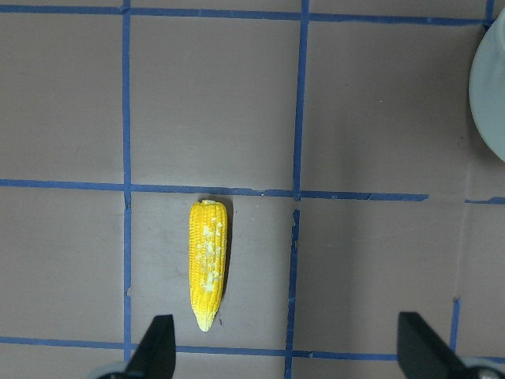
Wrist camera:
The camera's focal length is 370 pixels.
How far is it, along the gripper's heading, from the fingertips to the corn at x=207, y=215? About 0.316 metres.
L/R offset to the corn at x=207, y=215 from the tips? Left 0.076 metres.
